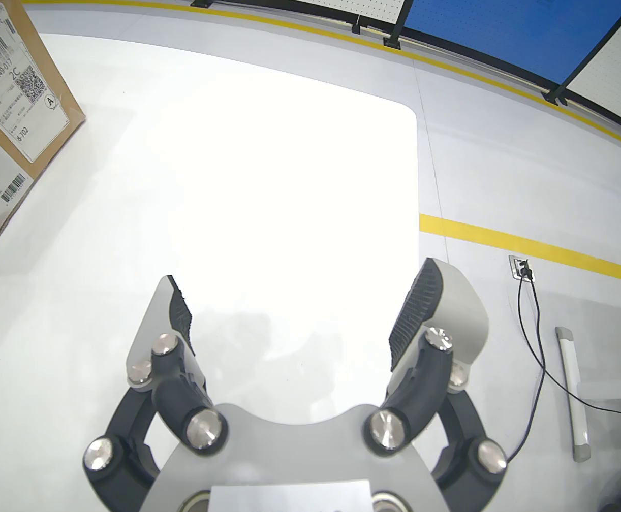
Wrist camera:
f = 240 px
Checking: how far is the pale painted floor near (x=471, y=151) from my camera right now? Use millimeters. Around 1424 millimeters.
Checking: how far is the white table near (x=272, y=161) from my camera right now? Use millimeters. Around 309 millimeters.
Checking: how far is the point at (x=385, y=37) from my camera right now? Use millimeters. Around 1807 millimeters.
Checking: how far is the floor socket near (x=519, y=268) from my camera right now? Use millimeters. Around 1128 millimeters.
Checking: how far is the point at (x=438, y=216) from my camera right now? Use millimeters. Around 1177 millimeters.
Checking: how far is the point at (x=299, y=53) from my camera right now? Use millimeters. Around 1579 millimeters.
